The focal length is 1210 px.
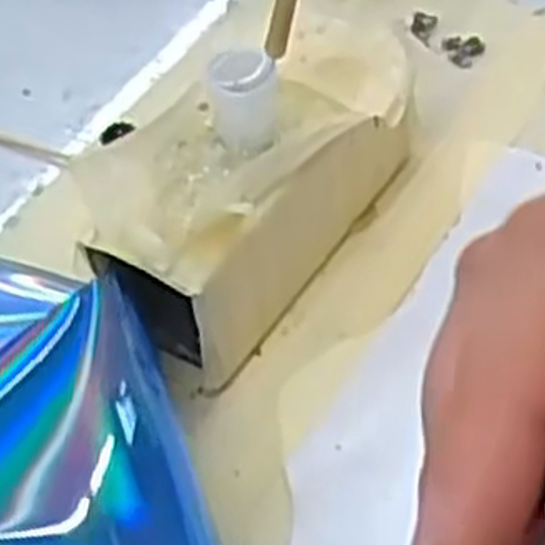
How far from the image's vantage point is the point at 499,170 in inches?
10.72

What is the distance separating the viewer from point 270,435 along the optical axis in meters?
0.234

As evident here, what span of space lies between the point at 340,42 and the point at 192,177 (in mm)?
49

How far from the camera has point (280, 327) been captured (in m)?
0.252

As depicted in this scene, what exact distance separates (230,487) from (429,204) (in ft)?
0.264

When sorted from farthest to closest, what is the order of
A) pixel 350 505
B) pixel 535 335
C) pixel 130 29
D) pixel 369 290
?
pixel 130 29 > pixel 369 290 > pixel 350 505 > pixel 535 335

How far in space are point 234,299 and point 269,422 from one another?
0.026 m

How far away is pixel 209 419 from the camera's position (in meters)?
0.241

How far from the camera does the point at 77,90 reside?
0.311m

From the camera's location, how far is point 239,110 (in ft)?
0.756

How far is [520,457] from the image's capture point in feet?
0.459

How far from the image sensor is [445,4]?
31.1cm

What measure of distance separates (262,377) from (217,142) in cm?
4.8

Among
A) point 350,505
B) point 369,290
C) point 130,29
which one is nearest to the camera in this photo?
point 350,505

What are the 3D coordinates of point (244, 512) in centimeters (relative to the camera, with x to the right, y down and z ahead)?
(-0.5, 4.4, 22.5)

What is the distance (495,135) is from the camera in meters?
0.280

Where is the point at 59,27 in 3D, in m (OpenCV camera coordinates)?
(-0.057, -0.066, 0.325)

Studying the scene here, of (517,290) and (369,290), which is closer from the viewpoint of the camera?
(517,290)

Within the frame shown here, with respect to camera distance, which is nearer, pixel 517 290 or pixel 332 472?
pixel 517 290

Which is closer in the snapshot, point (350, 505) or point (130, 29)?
point (350, 505)

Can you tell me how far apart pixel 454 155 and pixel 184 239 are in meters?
0.081

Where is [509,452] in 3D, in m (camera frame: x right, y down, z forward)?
(0.028, 0.021, 0.140)
